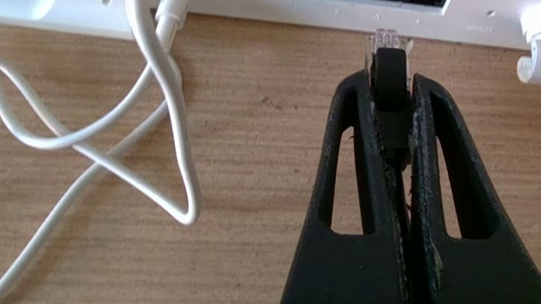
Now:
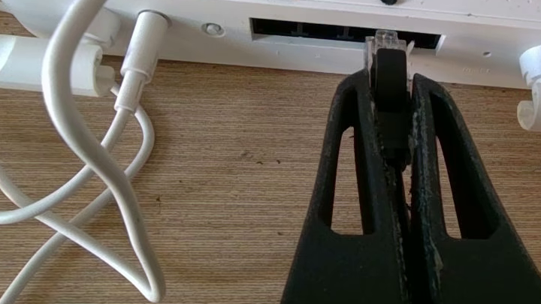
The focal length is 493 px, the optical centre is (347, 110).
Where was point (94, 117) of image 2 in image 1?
[125, 62]
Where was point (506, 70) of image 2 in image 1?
[508, 28]
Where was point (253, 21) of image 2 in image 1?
out of view
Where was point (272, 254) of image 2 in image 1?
[289, 189]
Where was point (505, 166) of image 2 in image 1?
[504, 118]
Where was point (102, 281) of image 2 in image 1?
[136, 207]
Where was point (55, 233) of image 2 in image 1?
[93, 163]
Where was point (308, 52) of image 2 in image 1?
[325, 7]
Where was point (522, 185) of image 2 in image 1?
[519, 136]
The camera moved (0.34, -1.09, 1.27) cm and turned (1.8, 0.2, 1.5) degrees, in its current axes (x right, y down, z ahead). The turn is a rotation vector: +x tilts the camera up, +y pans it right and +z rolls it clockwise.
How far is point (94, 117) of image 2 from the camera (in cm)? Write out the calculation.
Match in image 1: (125, 62)
Lens distortion: small
Without the rotation = (125, 62) rotated by (-1.8, -0.2, -1.5) degrees = (122, 83)
Shift in y = 83 - 117 = -34 px
Pixels from centre = 83 - 110 = -27 px
Depth = (focal length × move down - pixels from centre × move ahead) / shift = (493 × (-1.09) - (-27) × 1.27) / (-34) = (-537.37 - (-34.29)) / (-34) = -503.08 / (-34) = 14.8 cm
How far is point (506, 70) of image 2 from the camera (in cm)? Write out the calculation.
Match in image 1: (508, 28)
Lens distortion: small
Without the rotation = (508, 28) rotated by (-1.8, -0.2, -1.5) degrees = (503, 40)
Shift in y = 40 - 70 = -30 px
Pixels from centre = 40 - 110 = -70 px
Depth = (focal length × move down - pixels from centre × move ahead) / shift = (493 × (-1.09) - (-70) × 1.27) / (-30) = (-537.37 - (-88.9)) / (-30) = -448.47 / (-30) = 14.9 cm
